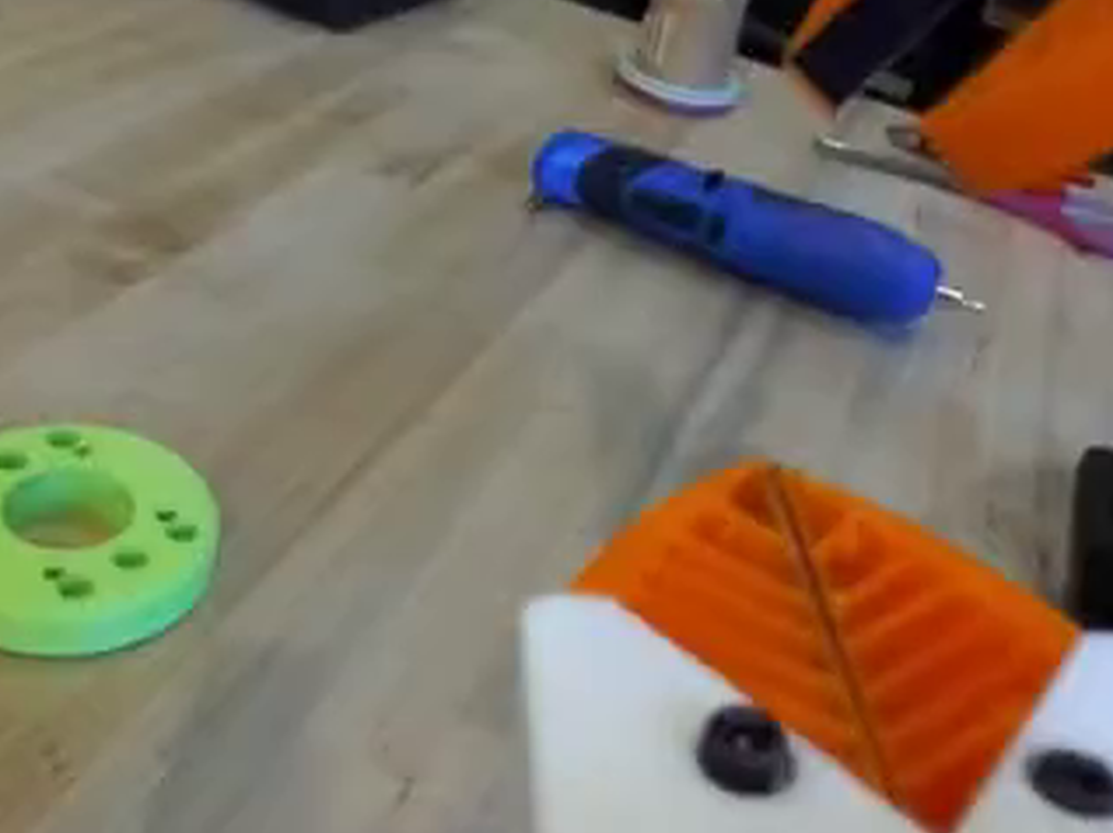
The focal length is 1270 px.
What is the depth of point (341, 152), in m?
0.67
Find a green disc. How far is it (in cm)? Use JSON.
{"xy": [64, 519], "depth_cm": 39.5}
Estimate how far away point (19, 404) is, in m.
0.45
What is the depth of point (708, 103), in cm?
80.1
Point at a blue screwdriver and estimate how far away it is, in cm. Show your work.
Location: (796, 246)
Endpoints: (537, 161), (982, 310)
Size in the image = √((982 - 537)² + (310 - 161)²) = 469 px
Real size ≈ 24.2 cm
Depth = focal length × real size / size in the image = 1270 × 24.2 / 469 = 65.5 cm
